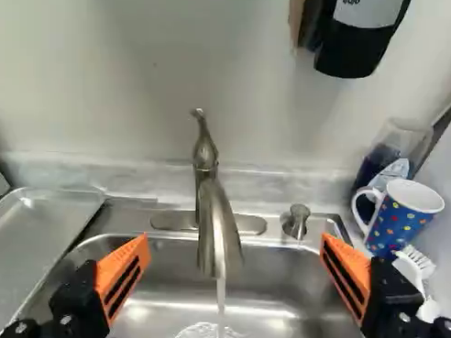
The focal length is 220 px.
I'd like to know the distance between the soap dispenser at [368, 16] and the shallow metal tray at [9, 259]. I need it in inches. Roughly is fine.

about 27 in

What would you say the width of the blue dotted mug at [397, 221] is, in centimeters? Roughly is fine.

about 14 cm

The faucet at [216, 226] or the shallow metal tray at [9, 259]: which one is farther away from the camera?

the shallow metal tray

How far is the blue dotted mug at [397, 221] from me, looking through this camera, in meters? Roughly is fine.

about 0.38 m

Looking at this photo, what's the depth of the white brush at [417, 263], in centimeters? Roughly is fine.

about 38 cm

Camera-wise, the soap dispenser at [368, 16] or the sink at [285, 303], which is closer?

the soap dispenser

